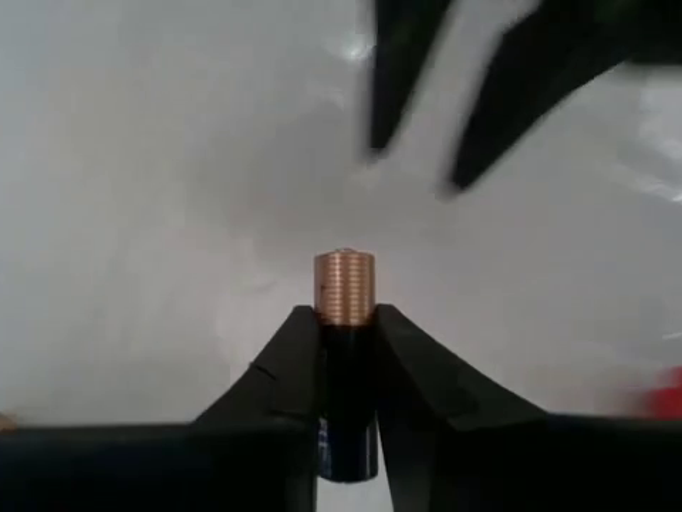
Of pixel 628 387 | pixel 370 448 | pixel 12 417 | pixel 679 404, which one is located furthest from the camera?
pixel 628 387

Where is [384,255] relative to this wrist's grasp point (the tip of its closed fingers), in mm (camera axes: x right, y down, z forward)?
(22, -18, 131)

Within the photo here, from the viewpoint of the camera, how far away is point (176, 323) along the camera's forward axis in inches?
7.57

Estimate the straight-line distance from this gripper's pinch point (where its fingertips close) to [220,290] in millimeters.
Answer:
108

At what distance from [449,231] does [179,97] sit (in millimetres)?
158

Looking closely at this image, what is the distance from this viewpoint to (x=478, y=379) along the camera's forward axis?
0.074 metres

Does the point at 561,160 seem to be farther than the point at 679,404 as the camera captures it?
Yes

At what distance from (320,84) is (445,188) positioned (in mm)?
91

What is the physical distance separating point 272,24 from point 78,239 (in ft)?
0.515

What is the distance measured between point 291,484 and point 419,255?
0.697 feet

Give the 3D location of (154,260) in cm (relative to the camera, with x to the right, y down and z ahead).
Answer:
(-8.2, 0.2, 19.5)

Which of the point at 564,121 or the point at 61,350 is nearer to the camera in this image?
the point at 61,350

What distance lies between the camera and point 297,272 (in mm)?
220

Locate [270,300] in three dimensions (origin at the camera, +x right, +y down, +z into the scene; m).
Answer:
(-0.033, 0.021, 0.211)

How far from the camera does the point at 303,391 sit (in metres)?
0.066

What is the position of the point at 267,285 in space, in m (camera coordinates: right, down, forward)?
(-0.034, 0.013, 0.212)

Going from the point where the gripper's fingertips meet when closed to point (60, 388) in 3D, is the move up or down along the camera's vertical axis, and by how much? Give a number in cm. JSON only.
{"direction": "down", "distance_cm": 3.4}

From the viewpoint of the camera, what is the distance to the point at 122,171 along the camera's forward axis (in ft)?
0.656

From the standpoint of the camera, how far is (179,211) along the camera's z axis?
205mm

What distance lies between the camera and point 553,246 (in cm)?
28.7

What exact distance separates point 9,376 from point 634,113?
1.365ft

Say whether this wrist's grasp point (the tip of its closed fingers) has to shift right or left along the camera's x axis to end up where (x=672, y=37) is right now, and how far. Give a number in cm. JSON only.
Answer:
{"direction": "right", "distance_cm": 10.6}

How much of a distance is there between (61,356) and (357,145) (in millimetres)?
175

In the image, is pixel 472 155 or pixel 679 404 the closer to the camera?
pixel 472 155

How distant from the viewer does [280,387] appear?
0.219 ft

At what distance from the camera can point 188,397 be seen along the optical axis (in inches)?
7.35

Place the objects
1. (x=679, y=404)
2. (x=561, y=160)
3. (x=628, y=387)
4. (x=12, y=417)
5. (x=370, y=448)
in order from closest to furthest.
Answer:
(x=370, y=448), (x=12, y=417), (x=679, y=404), (x=628, y=387), (x=561, y=160)
